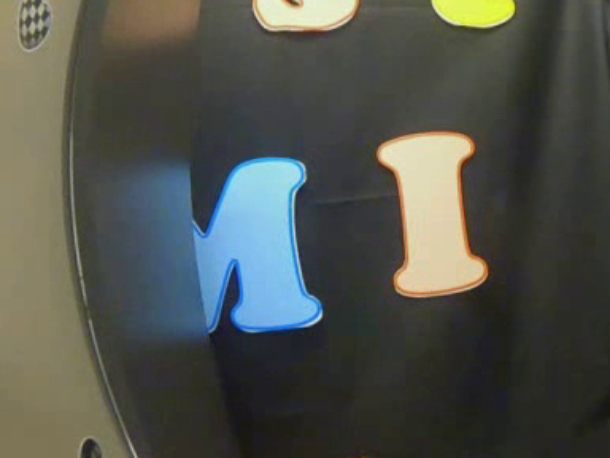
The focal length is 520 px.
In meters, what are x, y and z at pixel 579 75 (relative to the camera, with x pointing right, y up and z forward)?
(0.506, 0.355, 0.845)

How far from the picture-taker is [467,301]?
0.890 metres

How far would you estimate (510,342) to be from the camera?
0.900m

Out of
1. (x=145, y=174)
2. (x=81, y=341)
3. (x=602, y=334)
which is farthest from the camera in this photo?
(x=602, y=334)

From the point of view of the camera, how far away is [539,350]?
0.882 metres

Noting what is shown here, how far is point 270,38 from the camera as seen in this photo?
0.865 metres

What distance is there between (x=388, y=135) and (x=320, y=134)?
0.403 feet

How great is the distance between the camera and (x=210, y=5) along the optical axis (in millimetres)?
842

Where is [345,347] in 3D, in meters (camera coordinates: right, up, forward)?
(0.065, -0.236, 0.883)

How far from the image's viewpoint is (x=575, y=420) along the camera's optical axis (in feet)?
2.784

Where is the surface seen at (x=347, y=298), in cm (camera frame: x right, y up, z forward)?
(7.2, -13.6, 88.2)

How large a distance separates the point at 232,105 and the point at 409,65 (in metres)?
0.331

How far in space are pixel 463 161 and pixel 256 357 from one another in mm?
542

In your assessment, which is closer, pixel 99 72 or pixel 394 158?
pixel 99 72

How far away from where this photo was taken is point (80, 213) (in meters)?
0.329

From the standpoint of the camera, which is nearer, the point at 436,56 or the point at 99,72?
the point at 99,72

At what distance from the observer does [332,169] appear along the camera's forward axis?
879mm

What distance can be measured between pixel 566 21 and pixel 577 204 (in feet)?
1.457

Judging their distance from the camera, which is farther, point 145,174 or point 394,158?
point 394,158

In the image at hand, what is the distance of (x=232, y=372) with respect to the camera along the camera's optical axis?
2.831 ft

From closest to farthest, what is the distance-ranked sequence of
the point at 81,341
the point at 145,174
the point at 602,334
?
the point at 81,341, the point at 145,174, the point at 602,334

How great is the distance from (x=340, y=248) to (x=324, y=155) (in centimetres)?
18.4

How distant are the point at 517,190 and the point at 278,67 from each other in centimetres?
51.3
